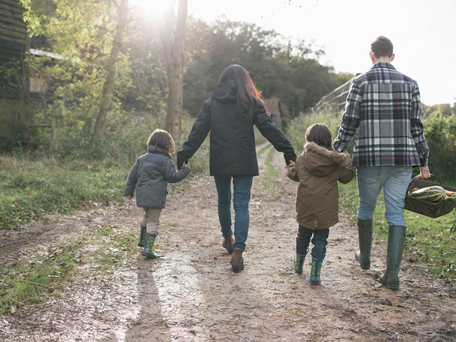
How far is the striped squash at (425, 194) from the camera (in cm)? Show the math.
Endpoints: (409, 195), (444, 188)
True span ≈ 31.7 cm
Span in pixels = √((444 - 409)² + (195 - 188)²) = 36 px
Focal length ≈ 360 px
Distance from the camera = focal length × true span / span in pixels = 360 × 31.7 / 36 = 317.0 cm
